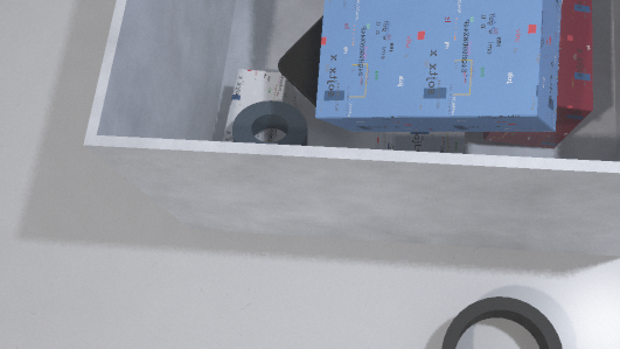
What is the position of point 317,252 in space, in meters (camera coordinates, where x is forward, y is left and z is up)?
(0.682, -0.007, -0.072)

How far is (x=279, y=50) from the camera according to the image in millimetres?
754

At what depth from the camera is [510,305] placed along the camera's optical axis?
1.933 ft

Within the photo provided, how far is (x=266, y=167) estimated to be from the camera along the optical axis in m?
0.506

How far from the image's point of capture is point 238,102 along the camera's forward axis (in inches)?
27.10

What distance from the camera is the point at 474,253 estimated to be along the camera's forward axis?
2.151 feet

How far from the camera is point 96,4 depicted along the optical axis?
2.665 feet

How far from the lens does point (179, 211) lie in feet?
2.135

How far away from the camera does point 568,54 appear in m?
0.598

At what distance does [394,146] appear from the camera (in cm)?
60.3

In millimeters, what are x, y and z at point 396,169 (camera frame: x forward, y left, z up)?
(480, -57, 3)
